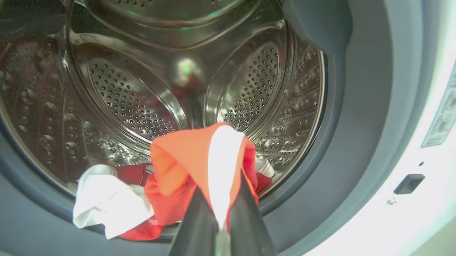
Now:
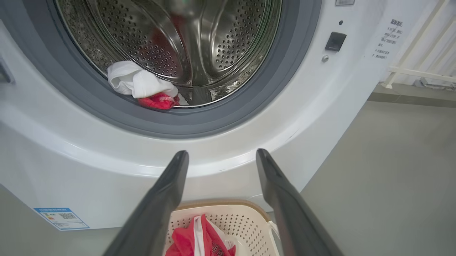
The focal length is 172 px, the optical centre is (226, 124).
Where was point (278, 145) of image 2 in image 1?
out of view
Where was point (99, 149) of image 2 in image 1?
out of view
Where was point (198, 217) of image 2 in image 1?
out of view
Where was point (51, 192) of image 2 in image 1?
out of view
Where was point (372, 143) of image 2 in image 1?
hidden
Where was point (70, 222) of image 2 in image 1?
out of view
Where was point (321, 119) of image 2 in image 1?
out of view
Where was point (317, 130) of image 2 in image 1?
out of view
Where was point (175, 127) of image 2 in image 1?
out of view
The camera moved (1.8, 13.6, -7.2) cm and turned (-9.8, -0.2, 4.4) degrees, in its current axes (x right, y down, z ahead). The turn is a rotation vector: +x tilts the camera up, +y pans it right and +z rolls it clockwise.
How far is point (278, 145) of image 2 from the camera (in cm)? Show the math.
In image 1: out of view, so can't triangulate
Depth ≈ 29.9 cm
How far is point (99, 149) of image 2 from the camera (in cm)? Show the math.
In image 1: out of view, so can't triangulate
Depth ≈ 25.7 cm
